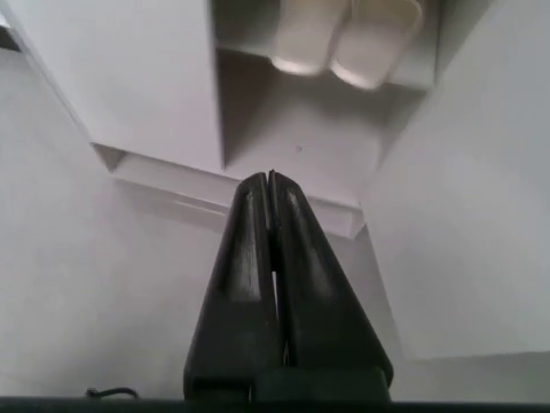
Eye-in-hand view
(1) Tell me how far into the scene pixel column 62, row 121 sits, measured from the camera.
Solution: It's about 0.792 m away.
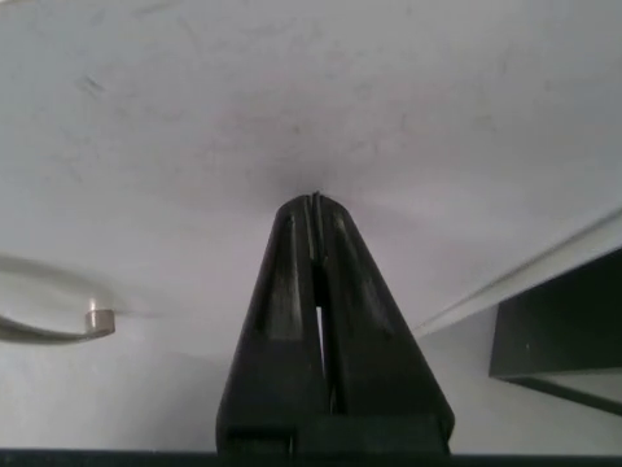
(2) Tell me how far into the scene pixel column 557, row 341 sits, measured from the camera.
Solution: It's about 0.591 m away.
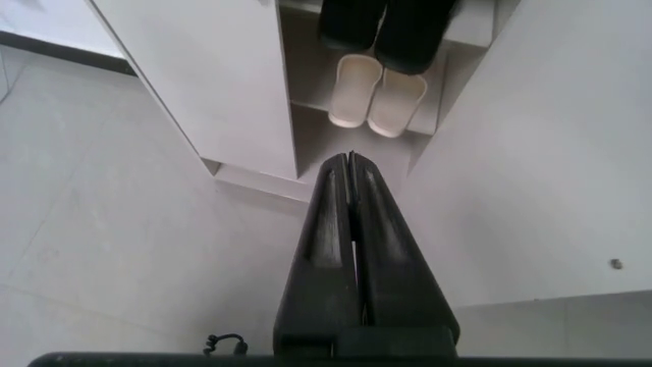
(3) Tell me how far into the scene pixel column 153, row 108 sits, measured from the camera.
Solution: It's about 1.055 m away.
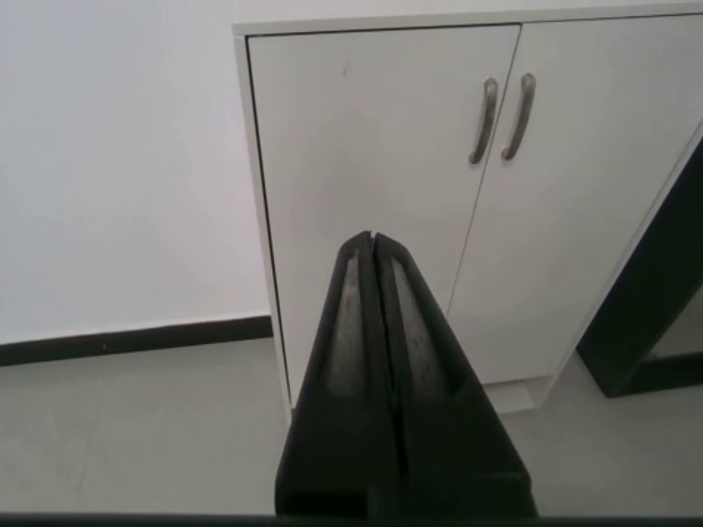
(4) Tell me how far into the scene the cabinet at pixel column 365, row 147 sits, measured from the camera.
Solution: It's about 0.422 m away.
